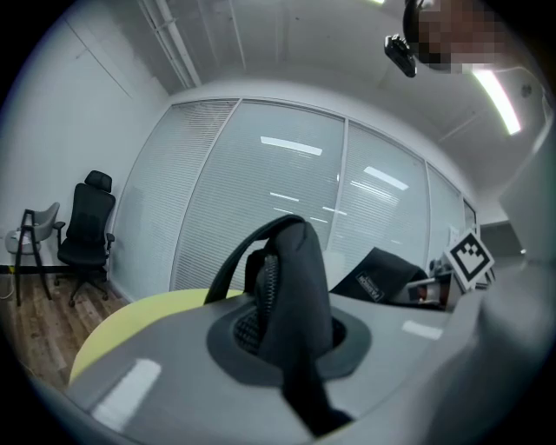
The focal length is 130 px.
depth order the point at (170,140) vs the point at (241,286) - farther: point at (170,140)
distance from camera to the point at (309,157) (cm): 97.8
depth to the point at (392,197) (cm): 94.4
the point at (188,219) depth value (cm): 89.1
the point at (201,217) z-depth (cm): 89.5
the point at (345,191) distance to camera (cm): 93.7
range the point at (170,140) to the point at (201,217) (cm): 101.6
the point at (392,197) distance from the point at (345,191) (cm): 49.3
